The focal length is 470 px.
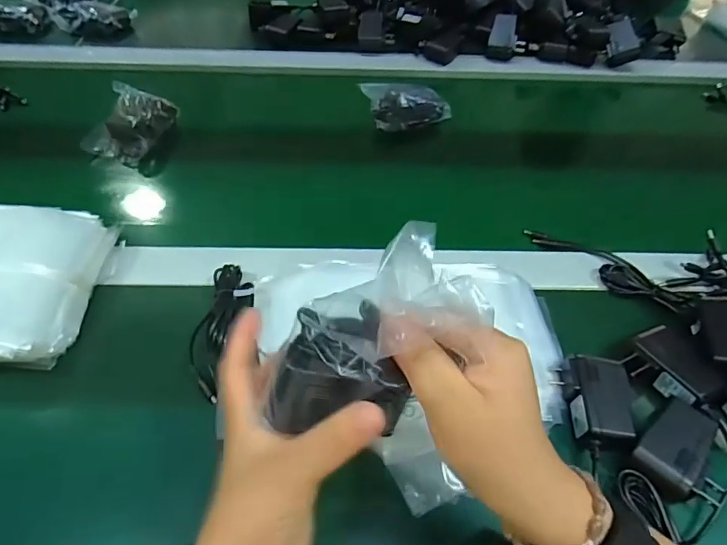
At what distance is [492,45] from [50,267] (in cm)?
73.3

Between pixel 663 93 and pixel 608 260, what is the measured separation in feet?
1.747

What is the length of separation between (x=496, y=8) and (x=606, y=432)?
2.556 feet

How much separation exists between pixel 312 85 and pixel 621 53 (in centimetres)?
51.9

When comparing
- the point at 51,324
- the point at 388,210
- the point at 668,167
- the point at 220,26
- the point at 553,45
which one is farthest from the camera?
the point at 220,26

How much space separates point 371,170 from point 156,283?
31.5 centimetres

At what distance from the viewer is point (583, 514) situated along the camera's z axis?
0.712ft

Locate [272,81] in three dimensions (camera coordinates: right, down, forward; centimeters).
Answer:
(-15.8, -32.9, 81.2)

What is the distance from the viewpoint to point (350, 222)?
64.0 cm

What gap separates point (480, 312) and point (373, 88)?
52.7cm

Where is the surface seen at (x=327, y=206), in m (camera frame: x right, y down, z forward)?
(-0.050, -0.090, 0.640)

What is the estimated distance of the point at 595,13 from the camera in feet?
2.752

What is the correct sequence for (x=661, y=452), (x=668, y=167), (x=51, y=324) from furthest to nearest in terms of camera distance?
1. (x=668, y=167)
2. (x=51, y=324)
3. (x=661, y=452)

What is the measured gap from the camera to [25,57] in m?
0.789

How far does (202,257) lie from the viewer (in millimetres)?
513

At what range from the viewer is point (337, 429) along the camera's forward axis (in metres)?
0.222

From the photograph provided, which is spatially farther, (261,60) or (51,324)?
(261,60)

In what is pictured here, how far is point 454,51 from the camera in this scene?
2.621 feet

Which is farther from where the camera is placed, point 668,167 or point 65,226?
point 668,167

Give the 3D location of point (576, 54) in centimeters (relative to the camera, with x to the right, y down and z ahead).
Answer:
(36.1, -37.1, 80.0)

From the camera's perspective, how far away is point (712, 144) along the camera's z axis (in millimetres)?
797

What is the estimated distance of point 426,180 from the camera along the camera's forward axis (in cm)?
64.6
